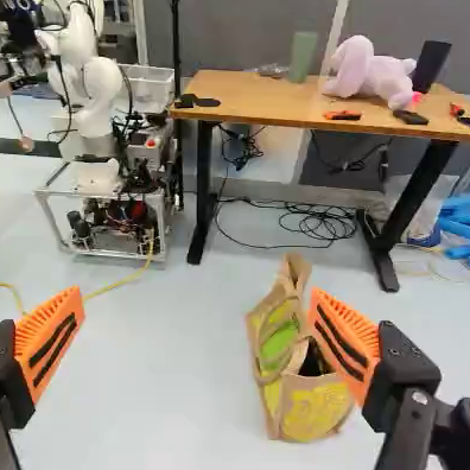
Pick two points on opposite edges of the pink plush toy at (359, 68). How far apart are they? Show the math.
True span ≈ 25.9 cm
Opposite edges: (331, 61), (411, 81)
Apparent span = √((411 − 331)² + (81 − 61)²) = 82 px
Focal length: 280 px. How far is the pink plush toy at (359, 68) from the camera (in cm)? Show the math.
Distance from the camera = focal length × true span ÷ apparent span = 280 × 25.9 ÷ 82 = 88.4 cm
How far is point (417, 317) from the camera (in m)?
1.127
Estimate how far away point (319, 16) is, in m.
1.099
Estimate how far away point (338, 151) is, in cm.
136.6
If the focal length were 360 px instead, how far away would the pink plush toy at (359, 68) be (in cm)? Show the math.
Distance from the camera = focal length × true span ÷ apparent span = 360 × 25.9 ÷ 82 = 113.7 cm
